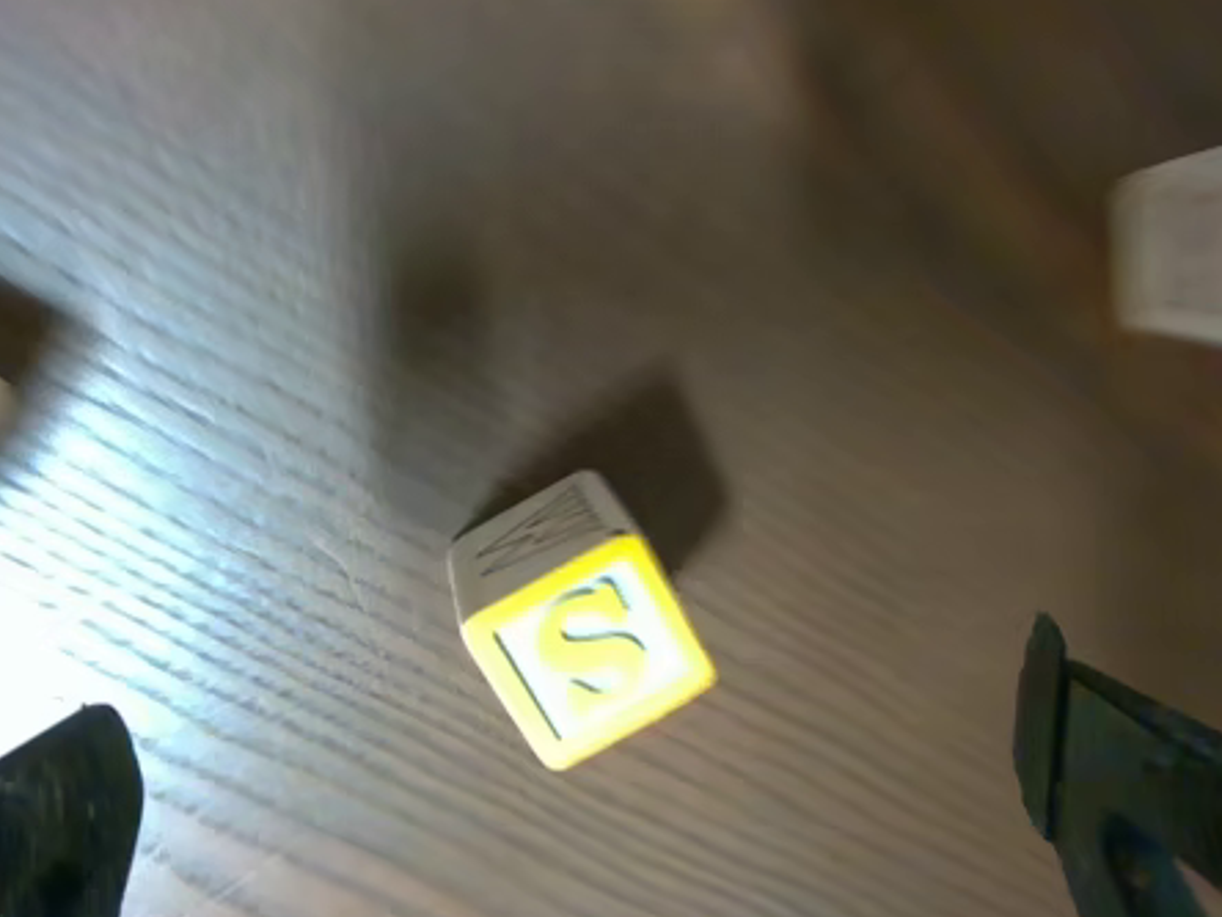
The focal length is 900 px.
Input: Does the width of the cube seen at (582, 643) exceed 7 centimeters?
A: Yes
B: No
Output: B
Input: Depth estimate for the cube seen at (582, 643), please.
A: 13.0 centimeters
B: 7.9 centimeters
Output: A
